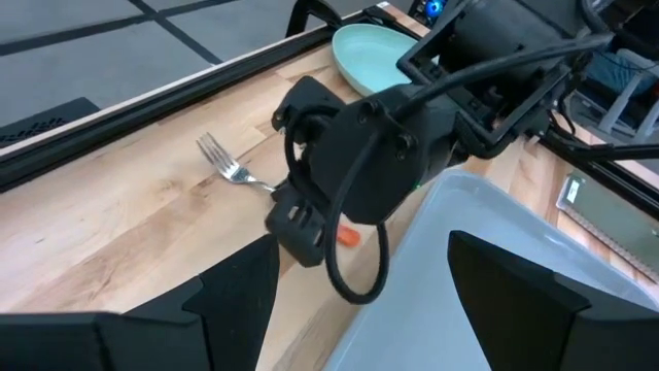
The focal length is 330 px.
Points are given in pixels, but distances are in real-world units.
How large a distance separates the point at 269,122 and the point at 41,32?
1921 millimetres

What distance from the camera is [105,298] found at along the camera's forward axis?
263 millimetres

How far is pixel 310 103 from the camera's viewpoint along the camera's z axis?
0.257m

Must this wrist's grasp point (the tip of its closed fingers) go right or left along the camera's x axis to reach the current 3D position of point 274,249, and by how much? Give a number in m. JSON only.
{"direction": "left", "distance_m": 0.027}

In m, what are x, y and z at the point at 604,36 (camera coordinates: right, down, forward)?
(0.146, -0.082, 0.177)

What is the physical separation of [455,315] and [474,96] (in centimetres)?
25.1

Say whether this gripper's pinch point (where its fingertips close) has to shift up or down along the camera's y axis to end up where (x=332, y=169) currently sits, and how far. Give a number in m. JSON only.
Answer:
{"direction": "up", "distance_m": 0.030}

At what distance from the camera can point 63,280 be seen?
0.857ft

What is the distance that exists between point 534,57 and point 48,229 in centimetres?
37.3

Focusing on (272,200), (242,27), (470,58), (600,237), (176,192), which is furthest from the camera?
(242,27)

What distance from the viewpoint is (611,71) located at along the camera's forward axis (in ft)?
6.252

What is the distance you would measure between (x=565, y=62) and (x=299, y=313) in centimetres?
27.5

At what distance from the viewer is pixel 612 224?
55.1cm

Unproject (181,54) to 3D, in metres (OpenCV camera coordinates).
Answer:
(-0.854, -0.762, 1.872)

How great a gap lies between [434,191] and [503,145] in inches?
10.06

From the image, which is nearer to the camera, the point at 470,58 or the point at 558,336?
the point at 558,336

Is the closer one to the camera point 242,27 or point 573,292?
point 573,292

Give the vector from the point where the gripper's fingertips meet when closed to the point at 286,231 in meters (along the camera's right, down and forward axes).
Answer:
(-0.044, 0.012, 0.133)

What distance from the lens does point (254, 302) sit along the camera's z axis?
0.082 metres

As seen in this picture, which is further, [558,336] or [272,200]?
[272,200]

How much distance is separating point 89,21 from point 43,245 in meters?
2.099

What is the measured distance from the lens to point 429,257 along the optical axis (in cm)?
39.1

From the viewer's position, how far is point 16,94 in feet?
4.506

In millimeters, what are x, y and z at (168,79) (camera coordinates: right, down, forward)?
(-848, -563, 1709)

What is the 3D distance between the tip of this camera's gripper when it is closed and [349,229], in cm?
26.7

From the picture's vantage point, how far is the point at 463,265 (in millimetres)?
96

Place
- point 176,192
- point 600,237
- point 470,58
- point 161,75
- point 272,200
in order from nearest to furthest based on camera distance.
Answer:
point 470,58 < point 176,192 < point 272,200 < point 600,237 < point 161,75
